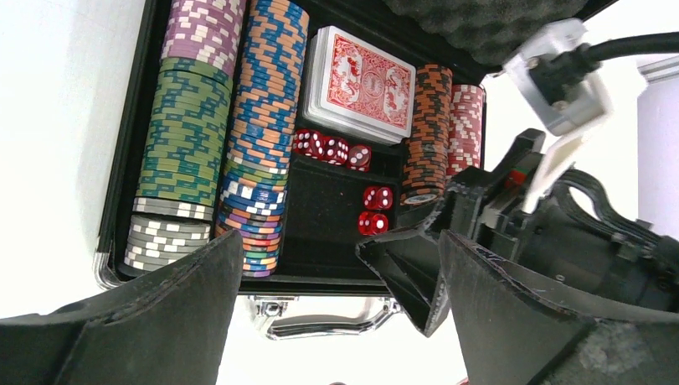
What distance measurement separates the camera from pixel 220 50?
0.200 metres

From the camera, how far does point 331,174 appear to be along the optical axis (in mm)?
275

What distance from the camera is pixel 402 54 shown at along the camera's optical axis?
0.294 m

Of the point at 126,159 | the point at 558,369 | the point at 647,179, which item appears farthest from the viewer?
the point at 647,179

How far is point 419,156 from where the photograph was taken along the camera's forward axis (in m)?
0.292

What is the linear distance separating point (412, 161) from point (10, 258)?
25.8 cm

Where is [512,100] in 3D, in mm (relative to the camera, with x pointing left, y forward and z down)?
(-217, 445, -115)

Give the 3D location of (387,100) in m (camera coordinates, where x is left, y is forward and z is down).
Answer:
(-0.038, 0.287, -0.073)

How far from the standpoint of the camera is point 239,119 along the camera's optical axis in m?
0.214

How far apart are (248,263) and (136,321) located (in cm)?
12.9

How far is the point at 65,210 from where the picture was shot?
0.195m

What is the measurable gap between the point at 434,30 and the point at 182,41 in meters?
0.205

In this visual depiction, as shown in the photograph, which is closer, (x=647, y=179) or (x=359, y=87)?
(x=359, y=87)

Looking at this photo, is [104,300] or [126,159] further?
[126,159]

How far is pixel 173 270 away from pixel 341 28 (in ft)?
0.735

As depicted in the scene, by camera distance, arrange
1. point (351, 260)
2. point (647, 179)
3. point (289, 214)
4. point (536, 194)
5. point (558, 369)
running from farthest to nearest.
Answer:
point (647, 179) → point (351, 260) → point (289, 214) → point (536, 194) → point (558, 369)

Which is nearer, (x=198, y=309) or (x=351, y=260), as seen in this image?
(x=198, y=309)

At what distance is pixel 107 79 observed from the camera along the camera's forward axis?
0.688 ft

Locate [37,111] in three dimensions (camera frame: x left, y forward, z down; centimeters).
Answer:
(16.0, 19.1, -4.3)

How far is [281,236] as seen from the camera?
234 mm

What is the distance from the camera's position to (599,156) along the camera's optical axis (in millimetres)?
580

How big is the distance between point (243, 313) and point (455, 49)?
0.282 metres

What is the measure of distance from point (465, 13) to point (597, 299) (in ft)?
0.908
